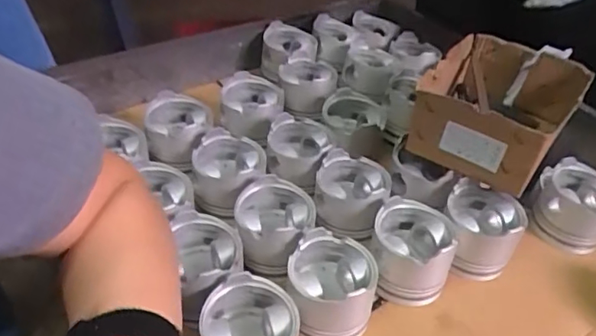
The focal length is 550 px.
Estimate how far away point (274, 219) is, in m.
0.611
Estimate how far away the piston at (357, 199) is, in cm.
69.7
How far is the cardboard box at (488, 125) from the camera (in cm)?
73.3
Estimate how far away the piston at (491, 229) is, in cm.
67.4
